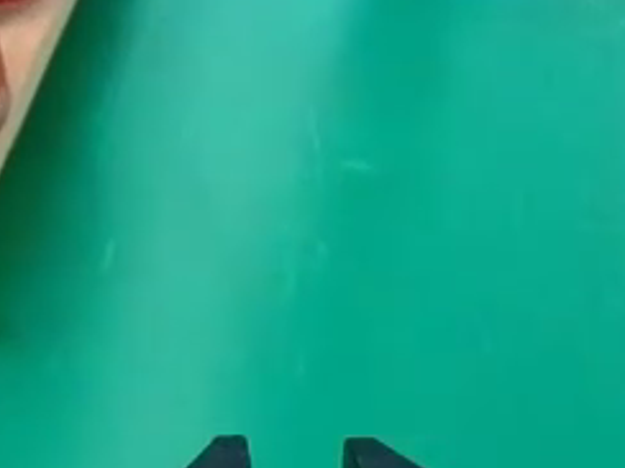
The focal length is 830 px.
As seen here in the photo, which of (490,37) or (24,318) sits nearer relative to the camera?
(24,318)

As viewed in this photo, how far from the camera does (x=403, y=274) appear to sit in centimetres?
31.6

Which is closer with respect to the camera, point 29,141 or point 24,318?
point 24,318

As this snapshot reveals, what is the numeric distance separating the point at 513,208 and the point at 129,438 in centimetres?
18.1

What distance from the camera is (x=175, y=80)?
38.4 centimetres

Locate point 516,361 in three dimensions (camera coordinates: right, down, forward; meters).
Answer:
(0.070, 0.045, 0.293)

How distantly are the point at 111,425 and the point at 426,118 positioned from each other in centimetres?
20.0

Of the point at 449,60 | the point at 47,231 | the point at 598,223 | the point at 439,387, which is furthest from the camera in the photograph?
the point at 449,60

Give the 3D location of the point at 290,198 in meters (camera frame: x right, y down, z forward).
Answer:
(-0.010, -0.014, 0.339)

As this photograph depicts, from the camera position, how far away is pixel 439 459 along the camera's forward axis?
263mm

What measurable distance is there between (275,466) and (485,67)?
0.235 metres

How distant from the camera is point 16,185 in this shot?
0.329 m

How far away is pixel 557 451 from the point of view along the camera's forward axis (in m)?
0.269

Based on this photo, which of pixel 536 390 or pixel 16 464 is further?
pixel 536 390

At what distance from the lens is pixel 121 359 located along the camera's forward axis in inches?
10.85

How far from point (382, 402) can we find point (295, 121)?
0.145m

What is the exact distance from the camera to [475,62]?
41.3cm

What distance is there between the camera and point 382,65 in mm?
406

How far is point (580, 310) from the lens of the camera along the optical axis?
1.024ft

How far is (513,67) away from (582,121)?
0.045m

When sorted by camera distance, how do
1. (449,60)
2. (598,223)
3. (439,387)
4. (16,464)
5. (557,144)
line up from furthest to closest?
(449,60), (557,144), (598,223), (439,387), (16,464)

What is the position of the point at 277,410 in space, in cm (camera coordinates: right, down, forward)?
(-1.2, 5.8, 26.8)

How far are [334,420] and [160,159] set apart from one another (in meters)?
0.140
